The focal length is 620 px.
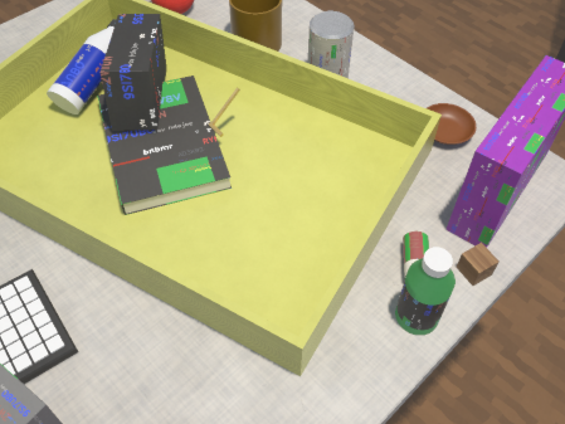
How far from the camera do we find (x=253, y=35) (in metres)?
0.999

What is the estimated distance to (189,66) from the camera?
1.022 m

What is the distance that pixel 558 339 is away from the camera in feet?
4.993

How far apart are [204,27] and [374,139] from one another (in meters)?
0.319

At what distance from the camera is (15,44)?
1.056 meters

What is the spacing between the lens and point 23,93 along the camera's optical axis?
96.5cm

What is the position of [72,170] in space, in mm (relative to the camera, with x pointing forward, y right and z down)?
(887, -298, -59)

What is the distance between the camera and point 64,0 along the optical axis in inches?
44.52

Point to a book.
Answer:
[167, 152]

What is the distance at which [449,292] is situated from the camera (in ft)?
2.207

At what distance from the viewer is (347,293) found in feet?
2.527

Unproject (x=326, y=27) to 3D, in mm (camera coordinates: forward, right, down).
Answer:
(896, 65, -270)
